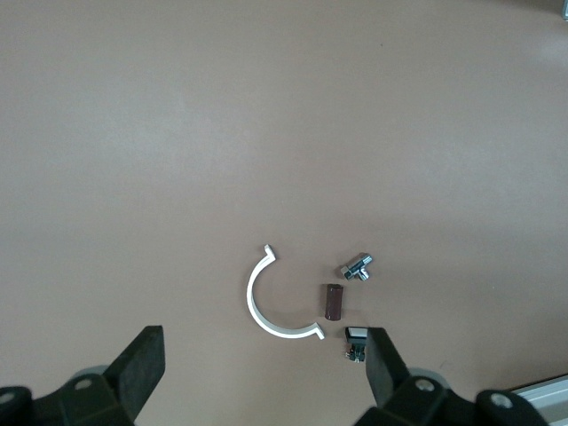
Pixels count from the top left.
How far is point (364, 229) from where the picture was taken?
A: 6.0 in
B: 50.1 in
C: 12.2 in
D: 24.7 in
D
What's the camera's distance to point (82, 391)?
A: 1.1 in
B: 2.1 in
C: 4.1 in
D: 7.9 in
C
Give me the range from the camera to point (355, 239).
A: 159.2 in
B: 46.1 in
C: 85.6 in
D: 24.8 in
D
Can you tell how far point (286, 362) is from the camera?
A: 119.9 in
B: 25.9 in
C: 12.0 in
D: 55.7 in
B
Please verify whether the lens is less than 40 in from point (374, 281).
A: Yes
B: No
A
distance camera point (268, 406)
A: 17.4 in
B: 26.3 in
B
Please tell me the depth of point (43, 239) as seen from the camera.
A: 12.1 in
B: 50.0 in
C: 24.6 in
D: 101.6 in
C
